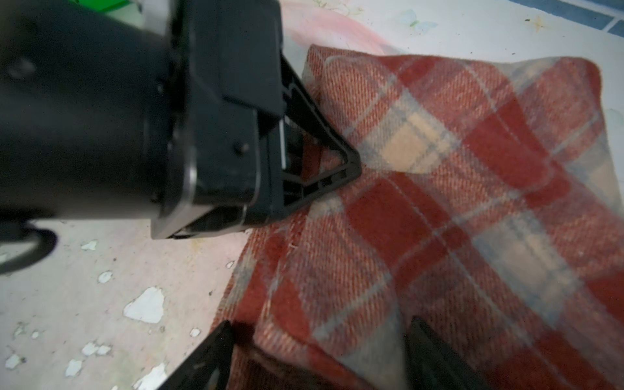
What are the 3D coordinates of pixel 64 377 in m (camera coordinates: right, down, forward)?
(-0.124, 0.079, 0.107)

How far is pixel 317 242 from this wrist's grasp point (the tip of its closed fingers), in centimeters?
3.4

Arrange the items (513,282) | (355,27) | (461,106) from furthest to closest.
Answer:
(355,27), (461,106), (513,282)

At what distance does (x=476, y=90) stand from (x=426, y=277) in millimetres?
111

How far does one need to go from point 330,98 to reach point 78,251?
174mm

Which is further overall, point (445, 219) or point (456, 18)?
point (456, 18)

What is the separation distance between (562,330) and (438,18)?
0.303 meters

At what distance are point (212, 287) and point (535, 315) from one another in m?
0.160

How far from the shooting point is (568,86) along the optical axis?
0.444 ft

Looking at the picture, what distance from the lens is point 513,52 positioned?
0.774 feet

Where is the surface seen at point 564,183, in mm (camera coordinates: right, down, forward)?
(133, -11, 118)

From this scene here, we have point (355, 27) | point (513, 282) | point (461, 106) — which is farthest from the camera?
point (355, 27)

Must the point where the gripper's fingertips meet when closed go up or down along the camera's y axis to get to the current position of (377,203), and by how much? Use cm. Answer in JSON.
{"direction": "up", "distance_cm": 5.0}

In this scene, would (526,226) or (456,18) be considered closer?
(526,226)

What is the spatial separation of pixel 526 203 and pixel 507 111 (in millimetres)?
55

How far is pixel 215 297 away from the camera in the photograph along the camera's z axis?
124mm

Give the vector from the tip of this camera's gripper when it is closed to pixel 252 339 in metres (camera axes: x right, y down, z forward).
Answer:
(-0.025, 0.000, -0.007)

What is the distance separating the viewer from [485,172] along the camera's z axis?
0.122 metres

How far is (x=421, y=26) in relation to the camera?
0.810ft

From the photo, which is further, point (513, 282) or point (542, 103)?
point (542, 103)

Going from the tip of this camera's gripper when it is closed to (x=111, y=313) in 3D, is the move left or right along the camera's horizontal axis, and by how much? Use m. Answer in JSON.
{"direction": "left", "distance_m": 0.111}

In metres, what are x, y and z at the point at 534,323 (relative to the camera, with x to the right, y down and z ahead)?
(0.095, 0.049, 0.095)

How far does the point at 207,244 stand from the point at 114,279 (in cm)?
5.3

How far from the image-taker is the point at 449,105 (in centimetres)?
13.1

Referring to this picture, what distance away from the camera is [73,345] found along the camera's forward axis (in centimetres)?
11.2

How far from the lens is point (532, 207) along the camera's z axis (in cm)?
11.3

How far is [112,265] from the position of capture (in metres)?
0.129
